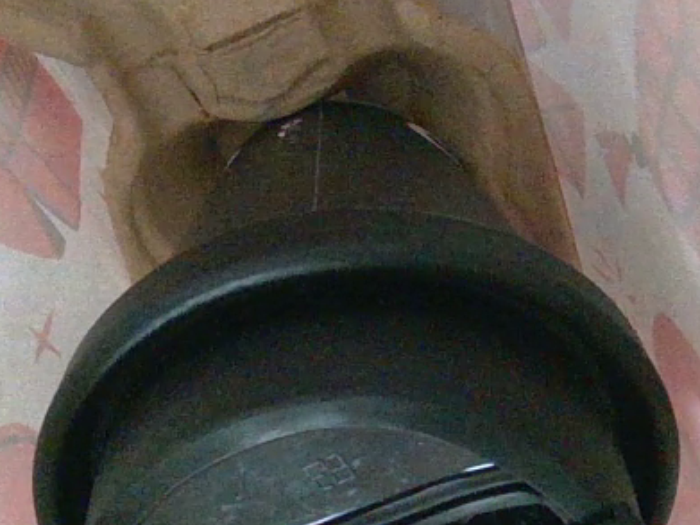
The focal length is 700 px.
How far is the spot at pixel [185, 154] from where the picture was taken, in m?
0.155 m

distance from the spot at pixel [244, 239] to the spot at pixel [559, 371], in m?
0.039 m

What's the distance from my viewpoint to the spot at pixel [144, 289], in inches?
3.1 in

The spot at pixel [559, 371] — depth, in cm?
7.9 cm

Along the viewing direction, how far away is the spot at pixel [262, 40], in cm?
13.9 cm

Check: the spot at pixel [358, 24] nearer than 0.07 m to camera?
No

